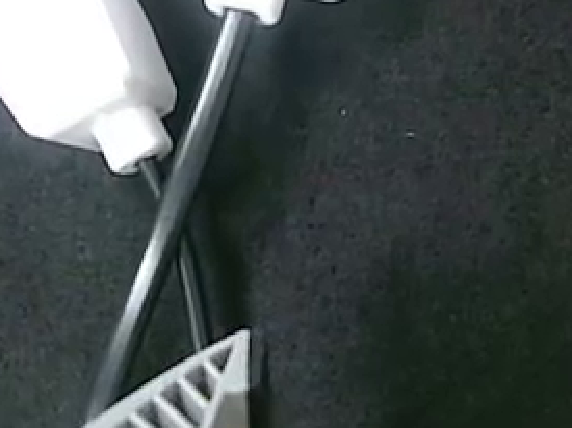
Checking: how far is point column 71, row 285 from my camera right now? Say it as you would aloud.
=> one hundred sixty-one millimetres
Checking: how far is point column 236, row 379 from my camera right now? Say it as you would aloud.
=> one hundred seventeen millimetres
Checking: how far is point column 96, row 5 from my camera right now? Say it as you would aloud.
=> one hundred forty millimetres
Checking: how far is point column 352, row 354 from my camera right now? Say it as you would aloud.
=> one hundred forty-six millimetres
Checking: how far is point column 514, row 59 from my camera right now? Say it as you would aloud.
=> one hundred forty-six millimetres
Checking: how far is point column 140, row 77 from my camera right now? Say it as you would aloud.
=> one hundred forty-two millimetres
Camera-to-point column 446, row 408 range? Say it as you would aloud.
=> one hundred forty-one millimetres
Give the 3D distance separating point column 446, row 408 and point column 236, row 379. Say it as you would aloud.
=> forty millimetres
